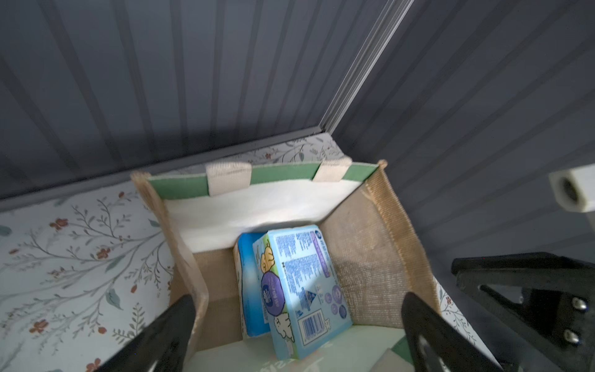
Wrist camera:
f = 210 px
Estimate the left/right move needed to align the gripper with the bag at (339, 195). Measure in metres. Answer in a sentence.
Taken left-right from the claw, the bag at (339, 195) is located 0.058 metres right.
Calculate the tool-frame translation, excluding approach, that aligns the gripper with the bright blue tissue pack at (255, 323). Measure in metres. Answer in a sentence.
To center the bright blue tissue pack at (255, 323) on the tool axis, the gripper moves 0.055 metres left and 0.187 metres down.
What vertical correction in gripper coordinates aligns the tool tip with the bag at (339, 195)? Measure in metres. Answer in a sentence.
The up/down offset of the bag at (339, 195) from the tool axis, in the gripper frame, is 0.053 metres down.
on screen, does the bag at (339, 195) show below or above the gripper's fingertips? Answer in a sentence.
The bag at (339, 195) appears above the gripper's fingertips in the image.
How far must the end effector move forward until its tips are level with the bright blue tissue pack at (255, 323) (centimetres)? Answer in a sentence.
The axial distance from the jaws to the bright blue tissue pack at (255, 323) is 10.6 centimetres.
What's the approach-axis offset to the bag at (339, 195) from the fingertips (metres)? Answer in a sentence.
The forward distance from the fingertips along the gripper's pointing direction to the bag at (339, 195) is 0.187 metres.
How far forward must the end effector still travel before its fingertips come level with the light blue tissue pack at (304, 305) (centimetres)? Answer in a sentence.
Ignoring sideways offset, the light blue tissue pack at (304, 305) is ahead of the fingertips along the tool axis by 10.1 centimetres.
